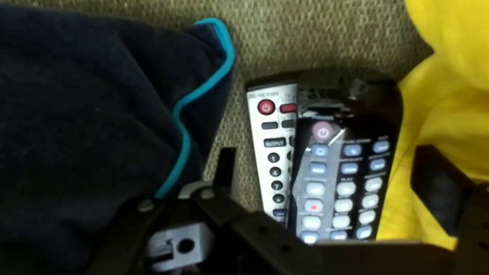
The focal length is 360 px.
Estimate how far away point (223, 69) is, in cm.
15.9
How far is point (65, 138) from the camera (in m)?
0.103
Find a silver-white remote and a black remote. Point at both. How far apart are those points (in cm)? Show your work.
Silver-white remote: at (272, 91), depth ≈ 17.8 cm
Black remote: at (348, 122), depth ≈ 15.2 cm
Gap in the image plane ≈ 3.5 cm
Depth gap = 17.8 − 15.2 = 2.6 cm
Distance = √(gap in the image plane² + depth gap²) = √(3.5² + 2.6²) = 4.4 cm
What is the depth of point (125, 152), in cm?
11.4
